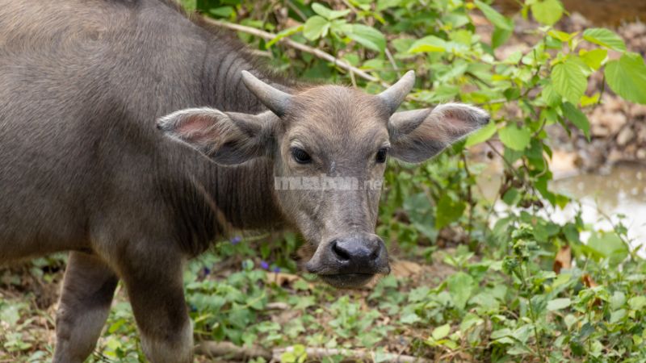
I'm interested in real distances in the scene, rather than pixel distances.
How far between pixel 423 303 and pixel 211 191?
7.44ft

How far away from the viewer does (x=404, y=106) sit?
43.4 ft

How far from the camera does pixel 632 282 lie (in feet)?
38.6

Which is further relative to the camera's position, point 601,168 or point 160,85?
point 601,168

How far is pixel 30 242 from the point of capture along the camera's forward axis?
10.3 meters

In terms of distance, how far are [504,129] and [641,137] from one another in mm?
9573

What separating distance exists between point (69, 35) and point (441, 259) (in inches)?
219

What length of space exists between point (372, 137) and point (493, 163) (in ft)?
39.1

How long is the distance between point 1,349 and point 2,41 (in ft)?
9.14

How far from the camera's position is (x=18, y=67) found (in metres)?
10.1

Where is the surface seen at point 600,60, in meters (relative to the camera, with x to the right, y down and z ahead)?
(1.73, -0.76, 11.45)

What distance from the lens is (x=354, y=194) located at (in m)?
9.32

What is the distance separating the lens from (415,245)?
15336 mm

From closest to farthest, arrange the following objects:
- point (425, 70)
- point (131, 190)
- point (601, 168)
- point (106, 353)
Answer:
point (131, 190) → point (106, 353) → point (425, 70) → point (601, 168)

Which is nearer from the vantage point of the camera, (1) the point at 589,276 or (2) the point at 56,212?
(2) the point at 56,212

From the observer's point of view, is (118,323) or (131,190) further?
(118,323)

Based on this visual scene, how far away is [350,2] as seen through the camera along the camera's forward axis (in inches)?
524

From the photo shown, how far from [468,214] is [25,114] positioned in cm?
728

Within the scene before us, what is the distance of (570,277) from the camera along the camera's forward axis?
38.9ft

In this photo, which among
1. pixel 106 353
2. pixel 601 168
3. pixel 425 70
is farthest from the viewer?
pixel 601 168

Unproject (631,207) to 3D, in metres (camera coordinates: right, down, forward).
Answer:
(3.19, 0.27, 19.02)

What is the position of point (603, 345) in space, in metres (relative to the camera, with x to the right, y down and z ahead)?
(1.67, 0.98, 10.96)

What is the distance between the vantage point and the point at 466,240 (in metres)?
15.9
